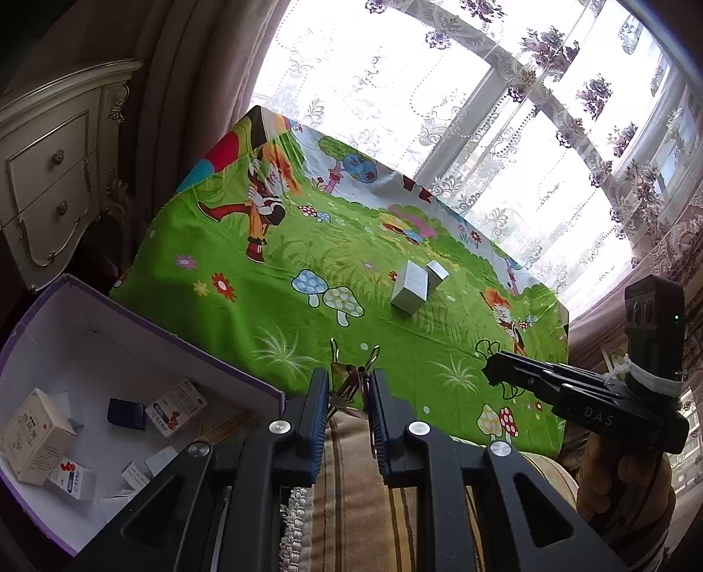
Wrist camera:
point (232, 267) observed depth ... 29.9 cm.
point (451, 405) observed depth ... 33.0 cm.
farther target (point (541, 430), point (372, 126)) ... Point (372, 126).
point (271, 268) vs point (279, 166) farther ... Point (279, 166).
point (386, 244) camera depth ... 51.4 cm.
